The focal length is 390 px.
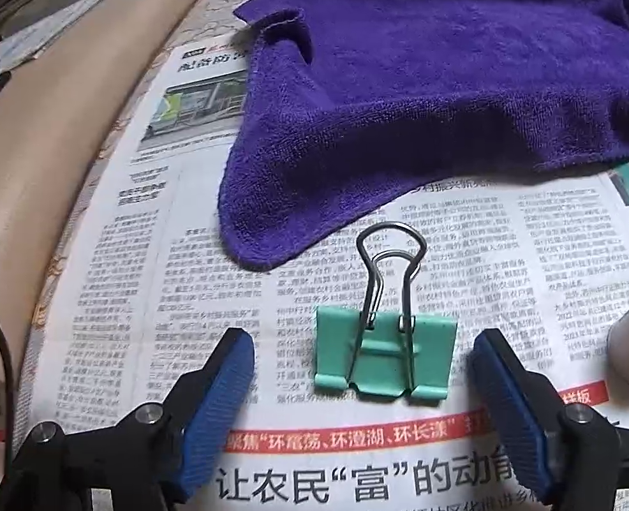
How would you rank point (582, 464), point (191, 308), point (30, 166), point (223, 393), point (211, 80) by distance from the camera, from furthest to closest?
point (211, 80), point (30, 166), point (191, 308), point (223, 393), point (582, 464)

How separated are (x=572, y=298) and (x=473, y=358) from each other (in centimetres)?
4.7

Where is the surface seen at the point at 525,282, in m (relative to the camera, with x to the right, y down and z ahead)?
(0.075, 0.010, 0.127)

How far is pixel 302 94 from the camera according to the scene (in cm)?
15.8

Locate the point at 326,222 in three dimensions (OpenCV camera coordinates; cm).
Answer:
(0.5, -1.3, 15.4)

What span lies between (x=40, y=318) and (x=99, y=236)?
0.170 feet

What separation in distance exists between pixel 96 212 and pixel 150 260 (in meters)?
0.06

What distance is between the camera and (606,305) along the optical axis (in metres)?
0.12

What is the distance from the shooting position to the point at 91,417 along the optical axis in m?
0.12

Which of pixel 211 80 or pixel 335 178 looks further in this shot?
pixel 211 80

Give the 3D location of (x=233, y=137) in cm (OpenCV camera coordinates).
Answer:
(-4.5, -6.3, 20.1)

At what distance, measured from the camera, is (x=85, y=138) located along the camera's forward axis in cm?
21.2

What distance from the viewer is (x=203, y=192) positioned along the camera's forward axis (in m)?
0.18

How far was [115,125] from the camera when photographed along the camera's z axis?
9.44 inches

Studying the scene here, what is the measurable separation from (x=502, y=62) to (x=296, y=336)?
20.4cm

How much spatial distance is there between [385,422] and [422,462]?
17 mm

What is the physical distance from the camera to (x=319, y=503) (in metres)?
0.10

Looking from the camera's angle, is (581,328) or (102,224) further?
(102,224)

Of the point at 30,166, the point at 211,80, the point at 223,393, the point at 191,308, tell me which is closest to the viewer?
the point at 223,393

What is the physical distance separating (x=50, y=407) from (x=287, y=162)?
0.470 feet

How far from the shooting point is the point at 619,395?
96mm

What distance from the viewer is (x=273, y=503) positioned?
10.2cm

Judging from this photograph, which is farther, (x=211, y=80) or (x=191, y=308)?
(x=211, y=80)
